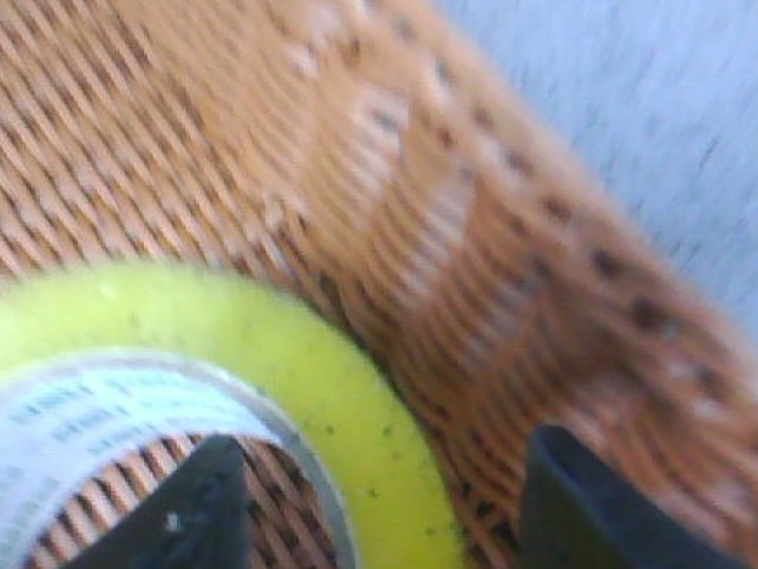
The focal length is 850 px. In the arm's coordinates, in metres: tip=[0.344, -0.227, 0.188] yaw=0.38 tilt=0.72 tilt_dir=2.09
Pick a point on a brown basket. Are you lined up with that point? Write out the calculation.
Brown basket: at (392, 222)
Where the gripper would land if it went straight down: (375, 535)
Error right in the image ≈ 0.000 m
Error up in the image ≈ 0.061 m
Image right, in the arm's axes = (cos(yaw), sin(yaw)) = (cos(0.38), sin(0.38)) = (0.929, 0.371)
Image up, in the arm's axes = (-sin(yaw), cos(yaw)) = (-0.371, 0.929)
Move = error right × image right + error up × image up = 0.000 × (0.929, 0.371) + 0.061 × (-0.371, 0.929) = (-0.023, 0.057) m
Target = tip + move = (0.344, -0.227) + (-0.023, 0.057) = (0.321, -0.170) m
Distance to move = √((-0.023)² + 0.057²) = 0.061 m
Lined up (within 0.02 m)? 0.061 ≥ 0.02, so no
